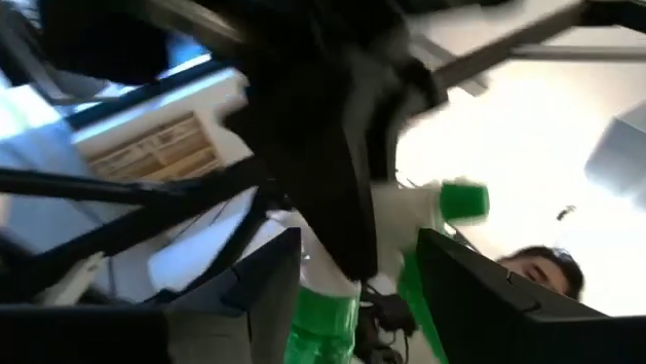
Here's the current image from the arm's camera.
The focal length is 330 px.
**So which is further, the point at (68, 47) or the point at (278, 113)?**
the point at (278, 113)

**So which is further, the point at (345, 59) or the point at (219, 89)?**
the point at (219, 89)

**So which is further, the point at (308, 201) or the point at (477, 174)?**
the point at (477, 174)

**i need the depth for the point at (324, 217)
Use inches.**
5.0 in

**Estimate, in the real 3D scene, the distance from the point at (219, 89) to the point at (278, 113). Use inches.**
129.4 in

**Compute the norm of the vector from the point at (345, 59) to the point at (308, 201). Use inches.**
2.2 in

